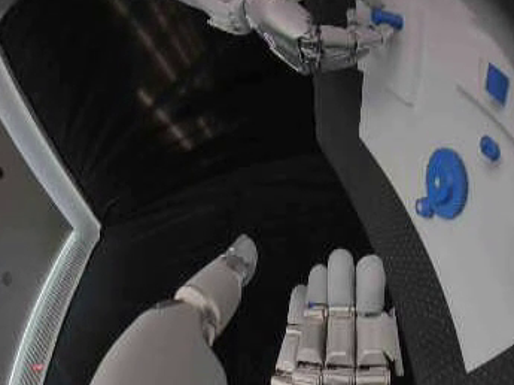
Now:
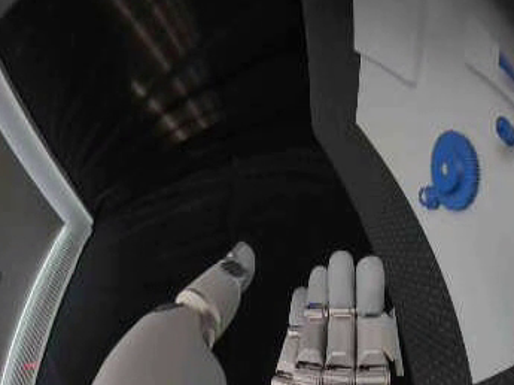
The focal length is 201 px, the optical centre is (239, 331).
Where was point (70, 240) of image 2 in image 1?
[79, 246]
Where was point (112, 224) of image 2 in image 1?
[120, 230]
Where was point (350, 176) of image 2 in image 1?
[353, 186]
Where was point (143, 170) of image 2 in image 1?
[151, 178]
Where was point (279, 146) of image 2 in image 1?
[284, 156]
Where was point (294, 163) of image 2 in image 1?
[298, 172]
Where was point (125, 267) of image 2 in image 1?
[134, 273]
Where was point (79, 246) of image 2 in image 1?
[88, 252]
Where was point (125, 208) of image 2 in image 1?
[133, 214]
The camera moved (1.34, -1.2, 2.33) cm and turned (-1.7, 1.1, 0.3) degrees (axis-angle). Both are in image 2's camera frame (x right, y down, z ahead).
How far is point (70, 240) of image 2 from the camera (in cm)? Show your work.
Match in image 1: (79, 246)
Lens distortion: too large to triangulate
Estimated depth ≈ 136.0 cm
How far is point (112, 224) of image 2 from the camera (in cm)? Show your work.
Match in image 1: (120, 230)
Lens distortion: too large to triangulate
Estimated depth ≈ 142.9 cm
